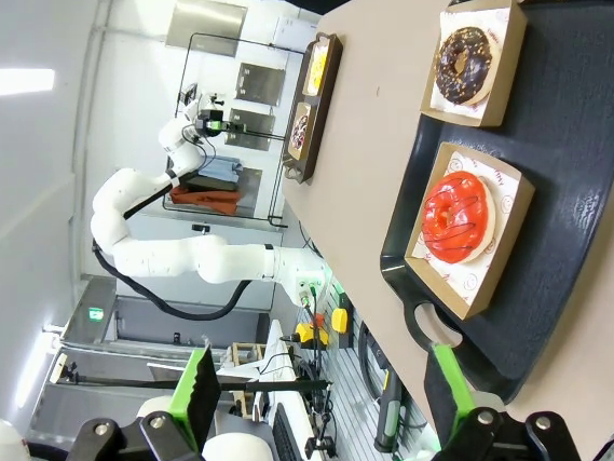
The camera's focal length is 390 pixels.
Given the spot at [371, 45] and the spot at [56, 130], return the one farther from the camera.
The spot at [56, 130]
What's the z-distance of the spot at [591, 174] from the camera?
25 cm
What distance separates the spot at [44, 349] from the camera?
319 cm
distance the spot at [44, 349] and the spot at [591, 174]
428 cm
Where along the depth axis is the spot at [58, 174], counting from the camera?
343 cm
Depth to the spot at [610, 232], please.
23 cm
